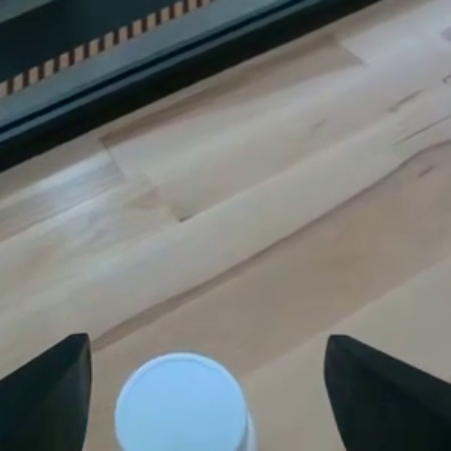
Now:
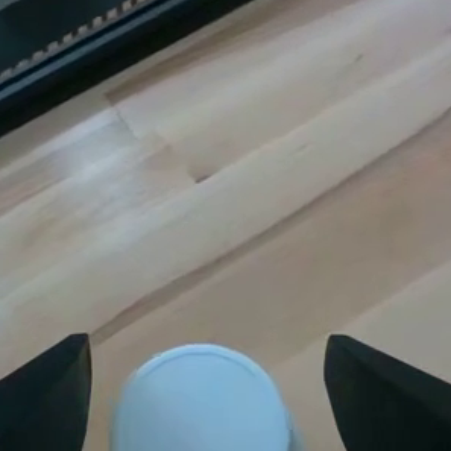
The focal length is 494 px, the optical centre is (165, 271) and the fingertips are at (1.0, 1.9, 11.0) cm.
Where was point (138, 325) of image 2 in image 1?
[127, 339]
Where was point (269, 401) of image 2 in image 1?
[237, 404]
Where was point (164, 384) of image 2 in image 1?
[160, 381]
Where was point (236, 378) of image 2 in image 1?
[214, 382]
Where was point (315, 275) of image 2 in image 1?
[279, 302]
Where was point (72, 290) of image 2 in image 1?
[68, 308]
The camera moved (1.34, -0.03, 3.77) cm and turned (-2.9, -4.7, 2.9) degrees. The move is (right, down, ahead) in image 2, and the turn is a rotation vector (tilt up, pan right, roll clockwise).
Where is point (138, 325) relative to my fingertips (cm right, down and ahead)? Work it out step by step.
Match in image 1: (127, 339)
Lens distortion: small
Corrected for the turn = (127, 339) rotated by (2.9, 4.7, -2.9) degrees = (171, 314)
Parallax in x = 171 - 138 = 33 px
Pixels from centre = 171 - 165 = 6 px
Depth = (focal length * move right - pixels from centre * move ahead) / parallax = (494 * 1.34 - 6 * 3.77) / 33 = (661.96 - 22.62) / 33 = 639.34 / 33 = 19.4 cm
Right of the camera = (x - centre x) * depth / focal length = (138 - 165) * 19.4 / 494 = -1.1 cm
Down from the camera = (y - centre y) * depth / focal length = (325 - 271) * 19.4 / 494 = 2.1 cm
Offset = (right, down, depth) - fingertips = (-1.1, 2.1, 19.4) - (1.0, 1.9, 11.0) = (-2.1, 0.2, 8.4) cm
Would closing now pinch that exact spot? no
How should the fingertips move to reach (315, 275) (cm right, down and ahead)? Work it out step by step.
Match in image 1: (279, 302)
Lens distortion: small
Corrected for the turn = (279, 302) rotated by (2.9, 4.7, -2.9) degrees = (323, 270)
Parallax in x = 323 - 315 = 8 px, too small to triangulate
Depth by eye ~ 19.8 cm
Right of the camera = (x - centre x) * depth / focal length = (315 - 165) * 19.8 / 494 = 6.0 cm
Down from the camera = (y - centre y) * depth / focal length = (275 - 271) * 19.8 / 494 = 0.2 cm
Offset = (right, down, depth) - fingertips = (6.0, 0.2, 19.8) - (1.0, 1.9, 11.0) = (5.0, -1.7, 8.8) cm
Would closing now pinch that exact spot? no
